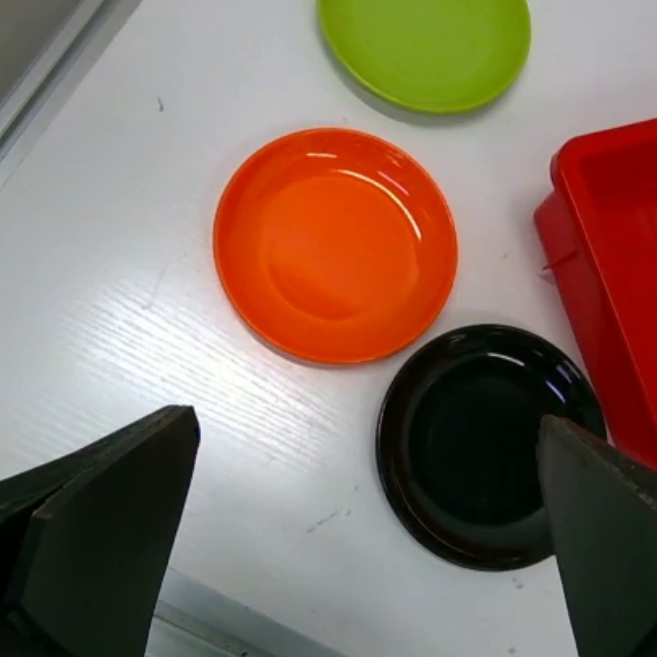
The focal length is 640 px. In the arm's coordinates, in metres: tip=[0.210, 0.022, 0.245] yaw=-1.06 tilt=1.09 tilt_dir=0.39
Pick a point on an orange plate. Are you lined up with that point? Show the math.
Orange plate: at (332, 237)
Going straight down, the gripper lands at: (290, 457)
Error right in the image ~ 0.019 m
Error up in the image ~ 0.137 m
Image right, in the arm's axes = (cos(yaw), sin(yaw)) = (cos(-1.06), sin(-1.06)) = (0.489, -0.872)
Image up, in the arm's axes = (-sin(yaw), cos(yaw)) = (0.872, 0.489)
Move = error right * image right + error up * image up = 0.019 * (0.489, -0.872) + 0.137 * (0.872, 0.489) = (0.129, 0.050) m
Goal = tip + move = (0.210, 0.022) + (0.129, 0.050) = (0.339, 0.072) m
Distance to move = sqrt(0.129**2 + 0.050**2) = 0.138 m
Lined up (within 0.02 m)? 0.138 >= 0.02, so no
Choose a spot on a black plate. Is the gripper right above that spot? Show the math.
Black plate: at (465, 405)
Going straight down, the gripper lands at: (290, 457)
Error right in the image ~ 0.105 m
Error up in the image ~ 0.034 m
Image right, in the arm's axes = (cos(yaw), sin(yaw)) = (cos(-1.06), sin(-1.06)) = (0.489, -0.872)
Image up, in the arm's axes = (-sin(yaw), cos(yaw)) = (0.872, 0.489)
Move = error right * image right + error up * image up = 0.105 * (0.489, -0.872) + 0.034 * (0.872, 0.489) = (0.081, -0.075) m
Goal = tip + move = (0.210, 0.022) + (0.081, -0.075) = (0.291, -0.053) m
Distance to move = sqrt(0.081**2 + (-0.075)**2) = 0.110 m
Lined up (within 0.02 m)? 0.110 >= 0.02, so no
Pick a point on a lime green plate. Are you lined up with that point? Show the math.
Lime green plate: at (432, 34)
Going straight down, the gripper lands at: (290, 457)
Error right in the image ~ 0.085 m
Error up in the image ~ 0.291 m
Image right, in the arm's axes = (cos(yaw), sin(yaw)) = (cos(-1.06), sin(-1.06)) = (0.489, -0.872)
Image up, in the arm's axes = (-sin(yaw), cos(yaw)) = (0.872, 0.489)
Move = error right * image right + error up * image up = 0.085 * (0.489, -0.872) + 0.291 * (0.872, 0.489) = (0.295, 0.068) m
Goal = tip + move = (0.210, 0.022) + (0.295, 0.068) = (0.505, 0.090) m
Distance to move = sqrt(0.295**2 + 0.068**2) = 0.303 m
Lined up (within 0.02 m)? 0.303 >= 0.02, so no
